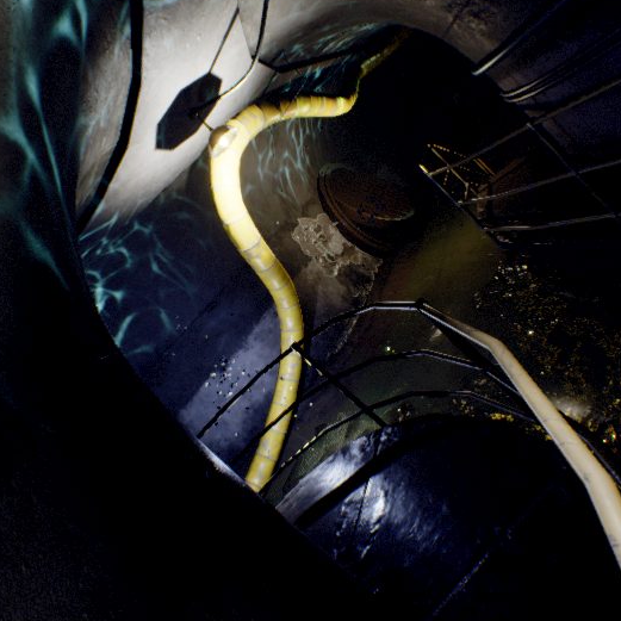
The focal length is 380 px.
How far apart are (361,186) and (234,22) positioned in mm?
7484

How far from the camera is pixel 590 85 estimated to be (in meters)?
3.63

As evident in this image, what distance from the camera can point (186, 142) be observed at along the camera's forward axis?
4.70 m

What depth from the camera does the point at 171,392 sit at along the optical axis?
23.4ft

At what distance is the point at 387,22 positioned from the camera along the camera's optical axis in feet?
15.8

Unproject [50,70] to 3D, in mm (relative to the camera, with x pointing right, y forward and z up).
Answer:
(-1408, 1948, 1296)

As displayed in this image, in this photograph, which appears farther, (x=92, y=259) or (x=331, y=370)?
(x=331, y=370)

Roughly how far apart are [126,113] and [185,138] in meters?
1.29

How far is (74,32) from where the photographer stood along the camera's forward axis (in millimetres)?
2076

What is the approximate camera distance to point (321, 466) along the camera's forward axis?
172 inches

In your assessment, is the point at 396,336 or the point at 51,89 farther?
the point at 396,336

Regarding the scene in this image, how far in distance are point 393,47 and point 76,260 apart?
1198 centimetres

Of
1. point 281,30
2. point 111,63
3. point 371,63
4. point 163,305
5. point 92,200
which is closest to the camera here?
point 111,63

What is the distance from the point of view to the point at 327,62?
7302mm

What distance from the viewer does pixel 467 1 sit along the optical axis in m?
3.67

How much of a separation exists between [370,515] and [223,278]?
16.4 feet

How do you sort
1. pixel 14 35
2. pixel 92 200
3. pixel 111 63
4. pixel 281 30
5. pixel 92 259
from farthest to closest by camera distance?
pixel 92 259 > pixel 281 30 > pixel 92 200 > pixel 111 63 > pixel 14 35

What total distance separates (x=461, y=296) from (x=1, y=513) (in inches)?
269

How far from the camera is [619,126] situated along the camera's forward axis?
3.81 metres

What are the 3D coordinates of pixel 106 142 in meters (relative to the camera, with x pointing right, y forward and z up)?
(-1.90, 3.41, 1.56)

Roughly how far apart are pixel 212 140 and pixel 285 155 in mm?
4613

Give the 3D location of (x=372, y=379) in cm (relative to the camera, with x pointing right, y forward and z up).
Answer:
(110, 695, -123)

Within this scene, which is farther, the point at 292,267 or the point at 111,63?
the point at 292,267
